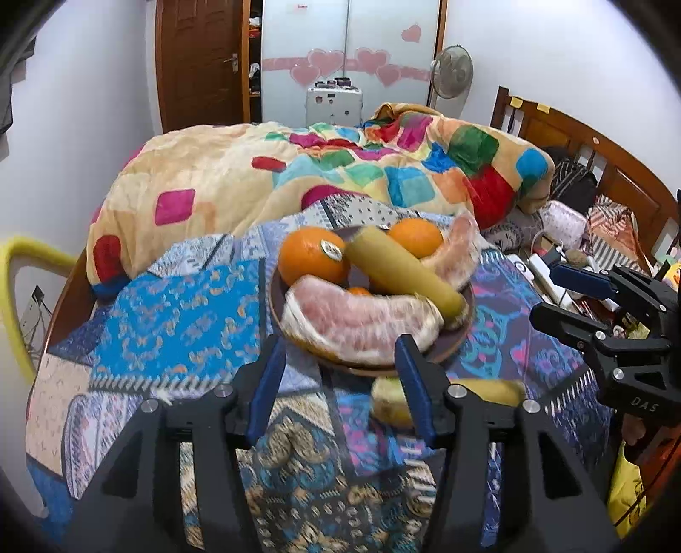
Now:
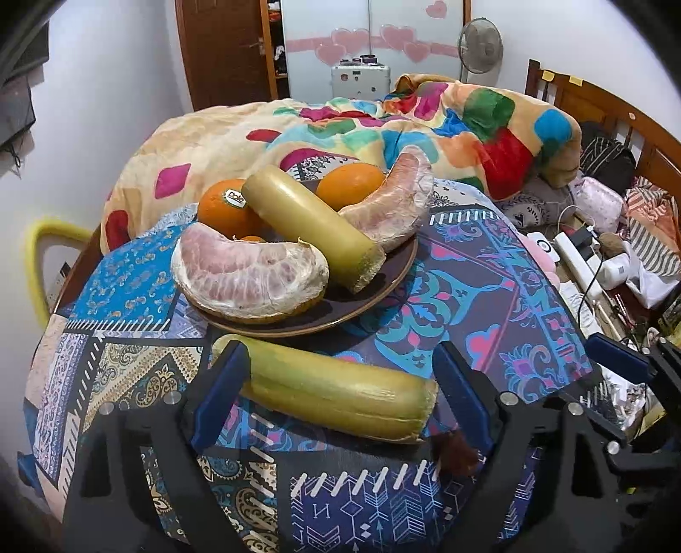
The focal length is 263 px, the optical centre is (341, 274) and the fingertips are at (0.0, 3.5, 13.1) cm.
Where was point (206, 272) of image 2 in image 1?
[343, 327]
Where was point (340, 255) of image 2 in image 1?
[443, 304]
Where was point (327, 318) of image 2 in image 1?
[437, 351]
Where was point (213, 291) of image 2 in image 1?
[356, 344]
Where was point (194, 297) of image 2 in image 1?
[331, 351]
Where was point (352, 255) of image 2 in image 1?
[450, 304]
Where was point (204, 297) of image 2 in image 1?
[348, 350]
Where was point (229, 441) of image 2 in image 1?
[386, 464]
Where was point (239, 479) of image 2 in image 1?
[405, 488]
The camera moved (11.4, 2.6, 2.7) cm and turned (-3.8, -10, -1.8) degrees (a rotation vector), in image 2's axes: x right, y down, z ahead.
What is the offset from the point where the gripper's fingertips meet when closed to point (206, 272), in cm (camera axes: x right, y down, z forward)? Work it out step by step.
Same point in image 1: (343, 327)
Lens distortion: too large to triangulate
Estimated depth ≈ 14.6 cm
Right of the camera ≈ -8.3 cm
Down from the camera ≈ -0.1 cm
Offset = (right, down, depth) - fingertips = (-8.3, -0.1, 14.6) - (0.0, 3.5, 13.1) = (-8.3, -3.6, 1.5) cm
Would the fingertips close on that exact spot? no
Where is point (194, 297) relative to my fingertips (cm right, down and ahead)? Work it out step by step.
Same point in image 1: (331, 351)
Lens distortion: too large to triangulate
Estimated depth ≈ 14.4 cm
Right of the camera ≈ -9.1 cm
Down from the camera ≈ 1.5 cm
Offset = (right, down, depth) - fingertips = (-9.1, 1.5, 14.4) - (0.0, 3.5, 13.1) = (-9.1, -2.0, 1.3) cm
Would the fingertips close on that exact spot? no
